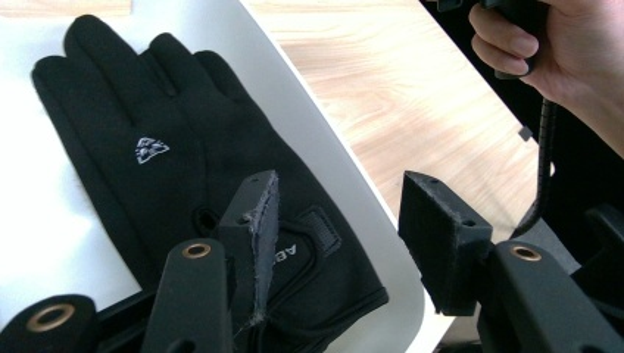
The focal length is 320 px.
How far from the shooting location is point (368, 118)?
0.392 m

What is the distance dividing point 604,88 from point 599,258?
0.408 metres

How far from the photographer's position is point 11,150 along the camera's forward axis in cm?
20.3

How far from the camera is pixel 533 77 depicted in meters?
0.239

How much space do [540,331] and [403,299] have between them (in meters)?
0.149

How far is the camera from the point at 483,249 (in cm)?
7.2

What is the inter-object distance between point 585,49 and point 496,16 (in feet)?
0.193

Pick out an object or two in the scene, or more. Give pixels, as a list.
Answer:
- top glove (168, 147)

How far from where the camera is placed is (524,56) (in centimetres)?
21.9

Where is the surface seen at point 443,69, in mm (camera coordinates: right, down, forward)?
(228, -185, 552)

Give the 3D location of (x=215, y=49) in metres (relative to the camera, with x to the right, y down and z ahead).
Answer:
(-0.077, -0.101, 0.252)

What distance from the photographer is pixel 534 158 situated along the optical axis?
558 mm

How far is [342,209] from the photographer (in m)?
0.219

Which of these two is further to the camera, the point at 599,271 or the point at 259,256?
the point at 599,271

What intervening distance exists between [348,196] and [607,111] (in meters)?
0.201

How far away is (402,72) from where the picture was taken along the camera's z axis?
1.581 ft

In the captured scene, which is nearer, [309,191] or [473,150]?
[309,191]

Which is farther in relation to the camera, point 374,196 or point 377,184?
point 377,184
